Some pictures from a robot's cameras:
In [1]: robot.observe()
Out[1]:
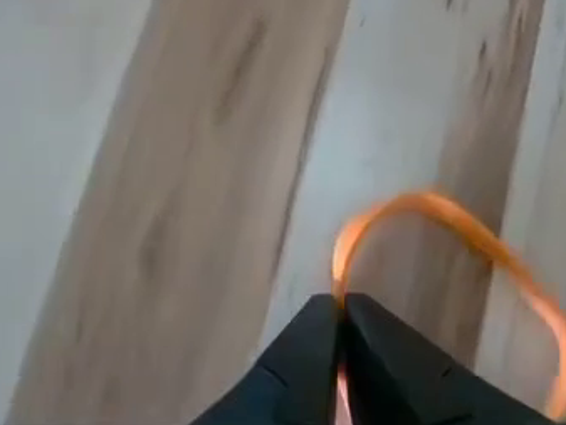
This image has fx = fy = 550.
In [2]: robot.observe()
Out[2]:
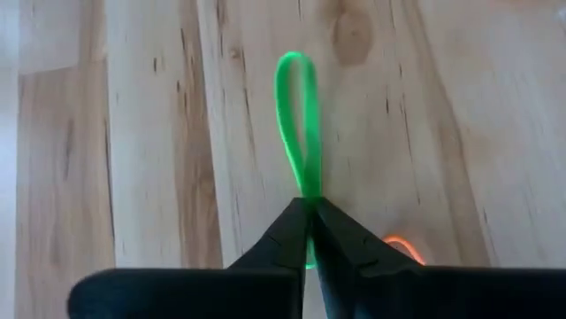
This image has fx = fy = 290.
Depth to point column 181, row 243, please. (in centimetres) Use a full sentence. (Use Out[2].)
Along the camera's viewing axis, point column 181, row 243 is 10.9 cm out.

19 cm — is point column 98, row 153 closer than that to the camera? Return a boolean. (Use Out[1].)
True

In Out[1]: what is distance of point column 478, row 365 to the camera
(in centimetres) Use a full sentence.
The range from the camera to point column 478, row 365 is 10.9 cm.

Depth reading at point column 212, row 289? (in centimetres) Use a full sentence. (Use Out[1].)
From where the picture was taken, point column 212, row 289 is about 11.1 cm away.

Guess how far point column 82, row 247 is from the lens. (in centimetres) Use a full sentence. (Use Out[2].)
Along the camera's viewing axis, point column 82, row 247 is 11.3 cm out.

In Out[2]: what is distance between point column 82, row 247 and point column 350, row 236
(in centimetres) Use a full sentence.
Point column 350, row 236 lies at a distance from point column 82, row 247 of about 10.6 cm.

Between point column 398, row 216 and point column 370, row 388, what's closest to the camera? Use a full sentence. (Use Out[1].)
Looking at point column 398, row 216 and point column 370, row 388, the camera sits closer to point column 370, row 388.

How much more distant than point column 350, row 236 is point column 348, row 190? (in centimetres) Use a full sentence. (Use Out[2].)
Point column 348, row 190 is farther from the camera than point column 350, row 236 by 3.3 cm.

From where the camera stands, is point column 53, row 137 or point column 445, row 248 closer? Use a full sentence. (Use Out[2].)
Of point column 53, row 137 and point column 445, row 248, the shallower in depth is point column 445, row 248.

